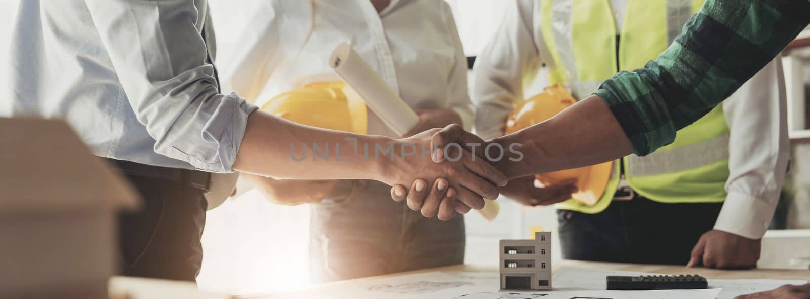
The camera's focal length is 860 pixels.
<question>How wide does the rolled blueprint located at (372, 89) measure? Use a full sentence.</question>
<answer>The breadth of the rolled blueprint located at (372, 89) is about 0.05 m.</answer>
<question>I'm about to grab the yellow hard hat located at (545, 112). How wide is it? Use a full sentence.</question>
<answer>The real width of the yellow hard hat located at (545, 112) is roughly 0.18 m.</answer>
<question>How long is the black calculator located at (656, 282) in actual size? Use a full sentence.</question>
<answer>The actual length of the black calculator located at (656, 282) is close to 0.14 m.</answer>
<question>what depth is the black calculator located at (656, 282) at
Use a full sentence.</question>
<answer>From the viewpoint of this photo, the black calculator located at (656, 282) is 1.20 m away.</answer>
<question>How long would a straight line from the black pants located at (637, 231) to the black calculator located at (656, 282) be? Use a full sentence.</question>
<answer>As the crow flies, the black pants located at (637, 231) to the black calculator located at (656, 282) is 0.62 m.</answer>
